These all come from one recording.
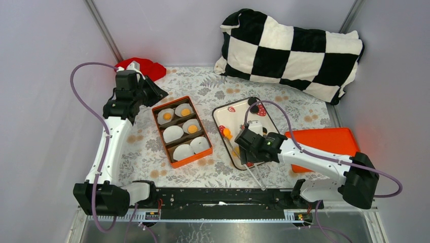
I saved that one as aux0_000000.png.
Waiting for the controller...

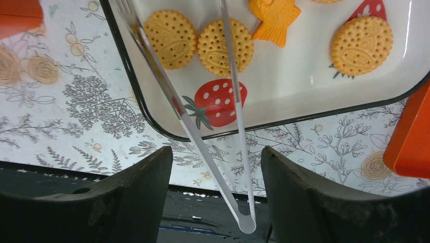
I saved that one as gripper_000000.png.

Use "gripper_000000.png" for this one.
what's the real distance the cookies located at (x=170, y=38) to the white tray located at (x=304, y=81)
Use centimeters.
Around 12.8 cm, point to point.

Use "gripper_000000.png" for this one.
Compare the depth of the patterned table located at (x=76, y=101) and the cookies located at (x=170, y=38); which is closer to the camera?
The cookies sits closer.

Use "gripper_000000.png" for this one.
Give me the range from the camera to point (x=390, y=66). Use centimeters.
20.0 cm from the camera.

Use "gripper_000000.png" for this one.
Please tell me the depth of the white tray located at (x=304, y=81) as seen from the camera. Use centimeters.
That's 20.7 cm.

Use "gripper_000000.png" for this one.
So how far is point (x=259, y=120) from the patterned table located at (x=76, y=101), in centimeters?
That's roughly 18.7 cm.

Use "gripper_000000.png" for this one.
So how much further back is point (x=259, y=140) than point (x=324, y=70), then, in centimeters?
About 3.3 cm further away.

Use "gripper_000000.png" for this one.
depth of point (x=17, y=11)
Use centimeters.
Looks like 17.2 cm.

